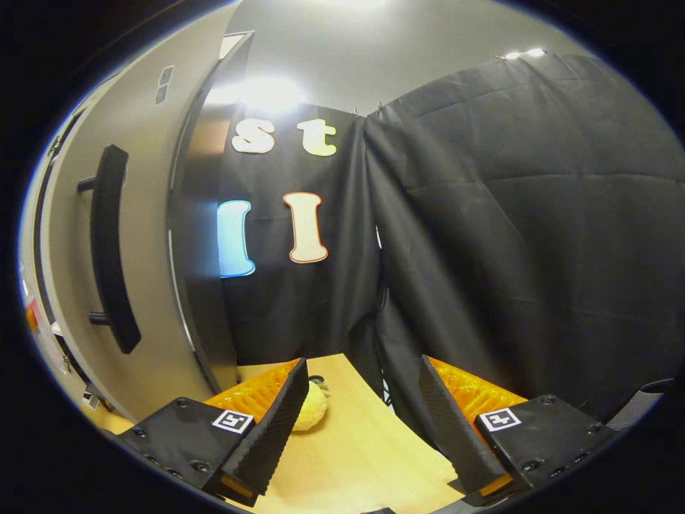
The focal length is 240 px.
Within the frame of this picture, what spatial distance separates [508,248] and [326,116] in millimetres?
1086

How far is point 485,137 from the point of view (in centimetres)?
51.2

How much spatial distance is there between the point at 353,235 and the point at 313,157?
44.2 centimetres

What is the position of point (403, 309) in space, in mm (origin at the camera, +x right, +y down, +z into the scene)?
(235, 234, 857)

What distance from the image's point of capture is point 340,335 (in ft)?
3.093

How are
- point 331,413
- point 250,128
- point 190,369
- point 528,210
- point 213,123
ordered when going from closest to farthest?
point 190,369
point 213,123
point 528,210
point 331,413
point 250,128

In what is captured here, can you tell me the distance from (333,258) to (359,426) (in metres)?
0.719

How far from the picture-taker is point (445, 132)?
63.6 centimetres

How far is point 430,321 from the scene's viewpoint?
70.3cm

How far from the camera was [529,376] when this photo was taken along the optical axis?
0.389 metres

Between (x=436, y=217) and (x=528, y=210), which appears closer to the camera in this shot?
(x=528, y=210)

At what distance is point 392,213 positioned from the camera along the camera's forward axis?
88.4 centimetres

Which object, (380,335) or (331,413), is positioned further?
(380,335)

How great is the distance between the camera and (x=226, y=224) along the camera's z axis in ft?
2.282

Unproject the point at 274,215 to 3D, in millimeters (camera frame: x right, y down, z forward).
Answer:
(-255, -177, 825)

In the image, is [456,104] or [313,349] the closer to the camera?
[456,104]

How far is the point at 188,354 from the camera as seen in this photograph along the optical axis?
28.9cm

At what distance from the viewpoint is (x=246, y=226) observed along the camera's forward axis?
76.2 cm

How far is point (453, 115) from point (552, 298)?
2.404ft

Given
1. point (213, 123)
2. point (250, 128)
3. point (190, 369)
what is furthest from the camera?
point (250, 128)

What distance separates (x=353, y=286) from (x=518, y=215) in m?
0.710

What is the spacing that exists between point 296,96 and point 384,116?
50.5cm

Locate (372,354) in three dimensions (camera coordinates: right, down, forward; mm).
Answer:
(134, 519, 985)
